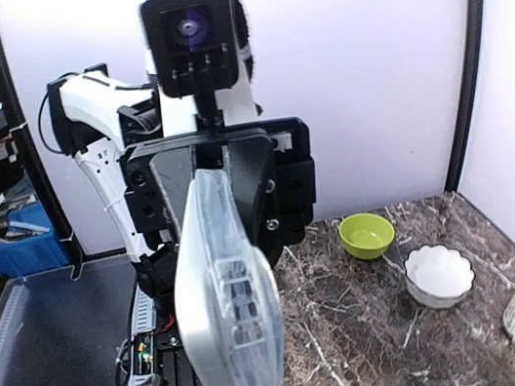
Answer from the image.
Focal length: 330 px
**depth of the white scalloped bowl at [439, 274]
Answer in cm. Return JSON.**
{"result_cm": 59.7}

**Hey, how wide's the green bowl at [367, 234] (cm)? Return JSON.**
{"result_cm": 10.9}

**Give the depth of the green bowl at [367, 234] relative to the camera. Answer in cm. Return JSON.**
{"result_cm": 69.7}

